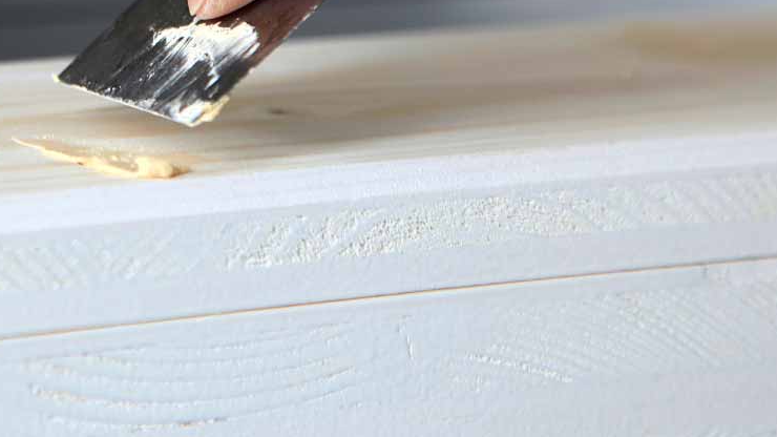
The blob of wood filler closer than 40 cm to the lens? Yes or no?
Yes.
Tell me the distance from the viewpoint to the point at <317, 281>. [cm]
The distance between the lens and the point at <317, 281> is 31.8 cm.
Compute the norm of the vector from the point at <499, 227> to the blob of wood filler at <108, 160>. [cm]
The distance separating the point at <499, 227> and the blob of wood filler at <108, 160> is roughly 5.3 cm.
camera to the point at <312, 175> distance pls
[cm]
Seen from the camera, the point at <312, 175> lies at a depth of 32.2 cm.
The point at <296, 277> to the point at <312, 175>, how far (cm)?
The point at <296, 277> and the point at <312, 175> are 1.4 cm apart.
is the point at <296, 277> closer than 64 cm to the camera
Yes or no?
Yes.
